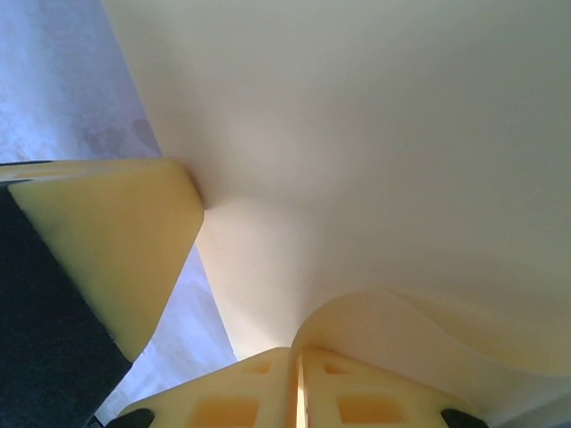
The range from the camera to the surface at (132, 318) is 3 inches.
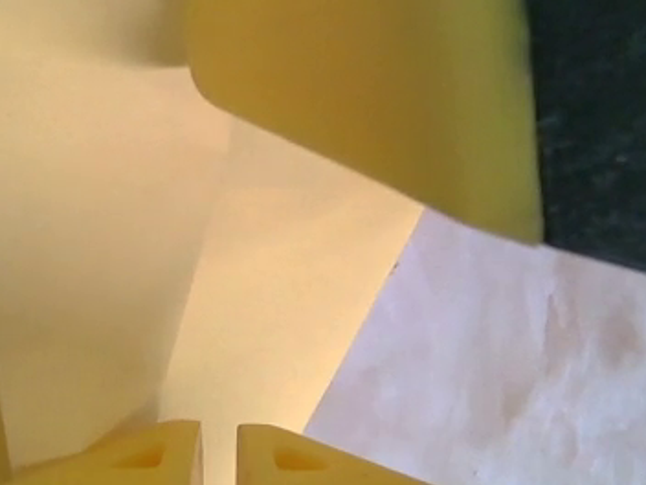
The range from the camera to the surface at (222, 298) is 4 inches.
